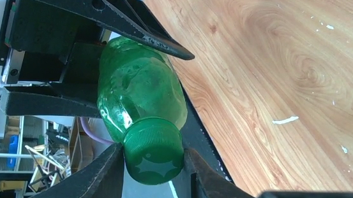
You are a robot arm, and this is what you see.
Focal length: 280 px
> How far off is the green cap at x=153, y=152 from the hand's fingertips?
21mm
